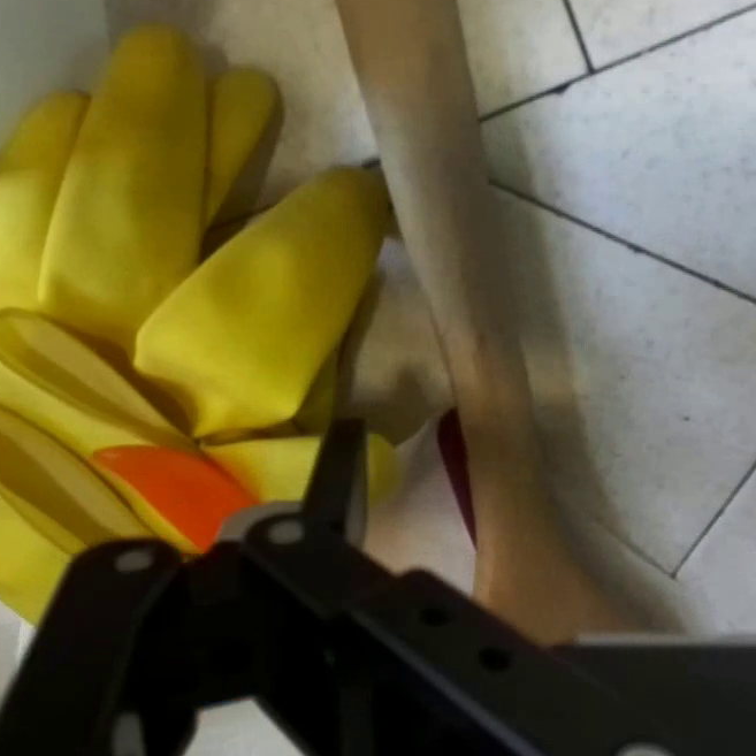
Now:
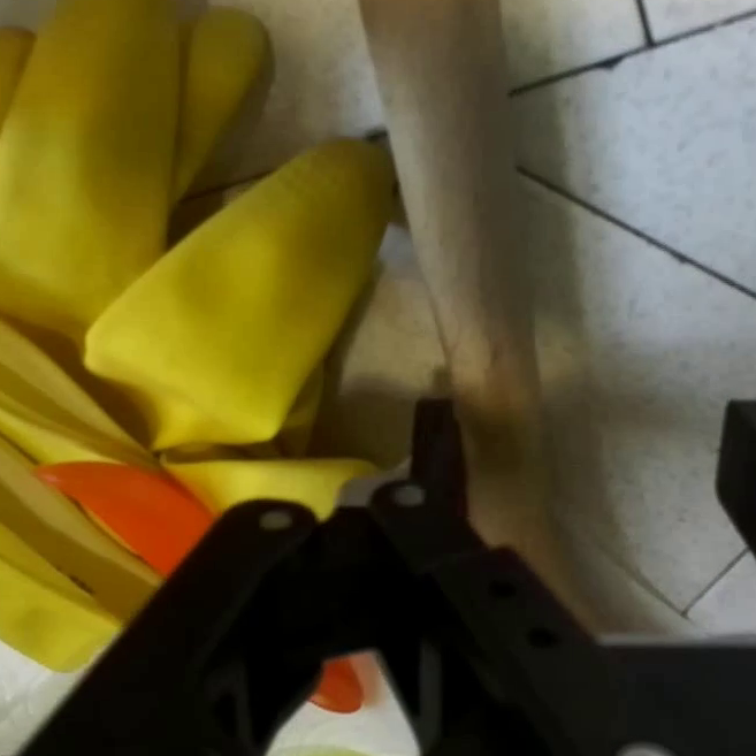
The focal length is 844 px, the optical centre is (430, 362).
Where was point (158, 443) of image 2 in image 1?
[197, 431]
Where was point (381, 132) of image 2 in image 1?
[375, 161]
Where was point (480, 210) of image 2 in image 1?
[459, 216]
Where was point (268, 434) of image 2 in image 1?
[288, 416]
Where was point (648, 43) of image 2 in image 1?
[589, 70]
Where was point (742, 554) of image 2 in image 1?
[718, 514]
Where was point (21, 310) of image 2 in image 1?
[80, 322]
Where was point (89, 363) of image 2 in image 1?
[137, 364]
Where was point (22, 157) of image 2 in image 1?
[82, 191]
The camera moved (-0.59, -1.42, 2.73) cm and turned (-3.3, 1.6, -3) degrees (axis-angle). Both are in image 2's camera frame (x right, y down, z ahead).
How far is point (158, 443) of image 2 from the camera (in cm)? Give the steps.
In image 1: (197, 431)
Lens distortion: small
Corrected for the turn = (197, 431) rotated by (3.3, -1.6, 3) degrees = (170, 370)
Parallax in y = 370 - 443 = -73 px
Pixels from centre = 370 - 362 = 8 px
Depth = (focal length * move down - pixels from centre * move ahead) / parallax = (844 * (-1.42) - 8 * 2.73) / (-73) = (-1198.48 - 21.84) / (-73) = -1220.32 / (-73) = 16.7 cm
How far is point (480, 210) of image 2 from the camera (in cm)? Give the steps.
In image 1: (459, 216)
Lens distortion: small
Corrected for the turn = (459, 216) rotated by (3.3, -1.6, 3) degrees = (445, 167)
Parallax in y = 167 - 210 = -43 px
Pixels from centre = 167 - 362 = -195 px
Depth = (focal length * move down - pixels from centre * move ahead) / parallax = (844 * (-1.42) - (-195) * 2.73) / (-43) = (-1198.48 - (-532.35)) / (-43) = -666.13 / (-43) = 15.5 cm
